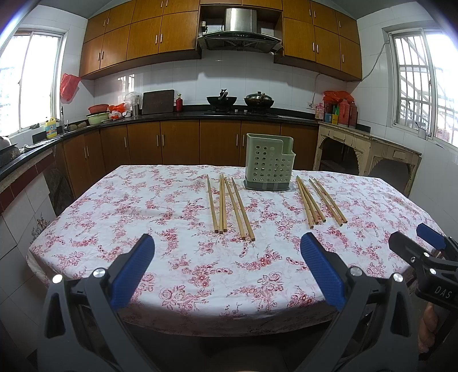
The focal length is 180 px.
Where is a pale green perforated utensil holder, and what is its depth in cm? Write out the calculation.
Location: (269, 166)
Endpoints: (245, 161), (293, 164)
Size in pixels = sqrt((293 - 245)^2 + (164 - 161)^2) = 48 px
True size: about 13.1 cm
Depth = focal length * true size / size in pixels = 180 * 13.1 / 48 = 49.1 cm
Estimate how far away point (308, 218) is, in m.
0.36
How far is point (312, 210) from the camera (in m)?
0.39
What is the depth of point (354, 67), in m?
1.36
